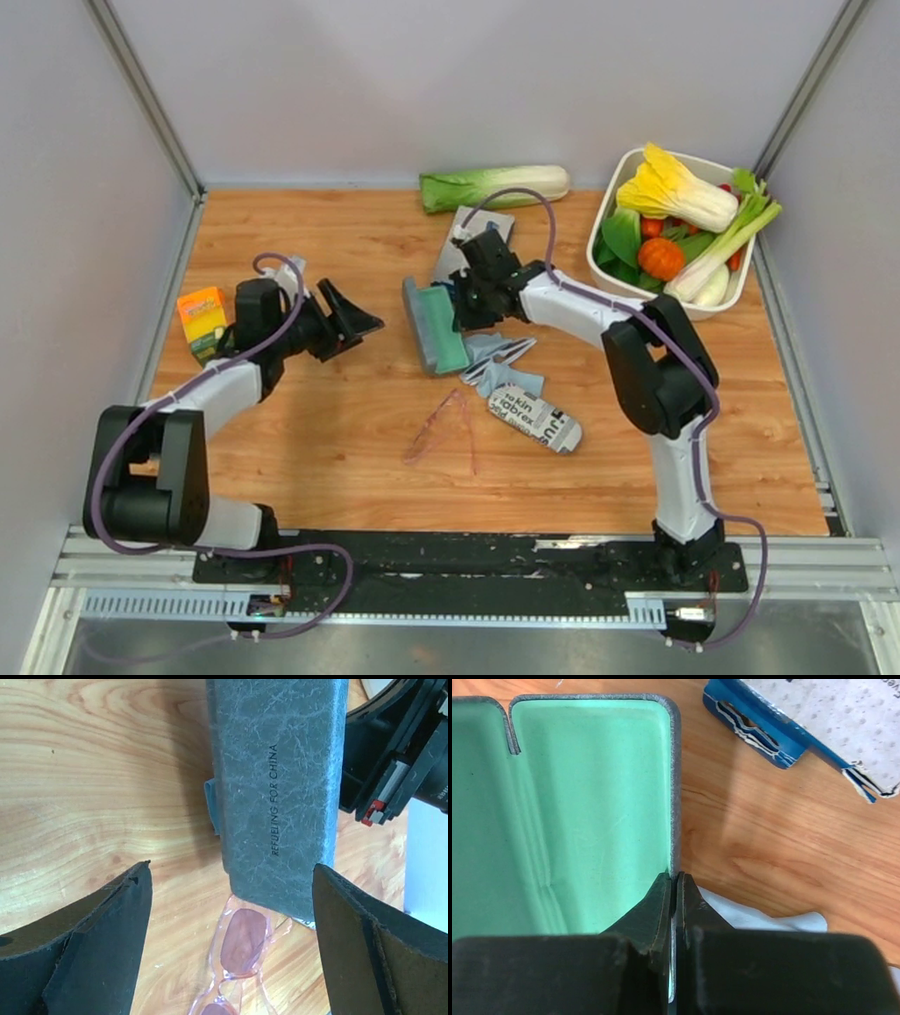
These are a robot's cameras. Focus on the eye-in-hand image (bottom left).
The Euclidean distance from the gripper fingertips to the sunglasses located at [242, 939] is 8.2 in.
